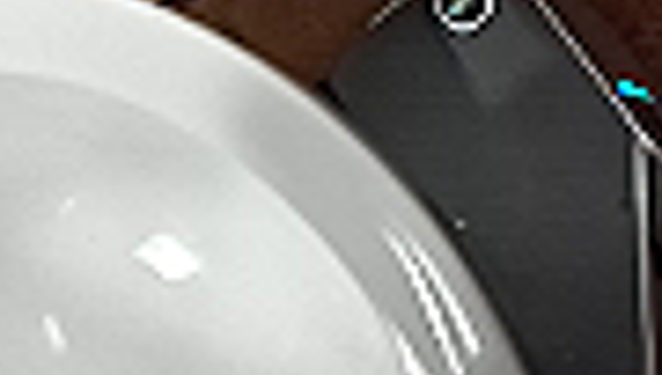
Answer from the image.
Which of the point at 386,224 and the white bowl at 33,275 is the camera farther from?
The white bowl at 33,275

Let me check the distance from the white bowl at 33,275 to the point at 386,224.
0.094 m

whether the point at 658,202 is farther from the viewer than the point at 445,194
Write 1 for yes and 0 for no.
0

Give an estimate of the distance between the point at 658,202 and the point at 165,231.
0.481 m

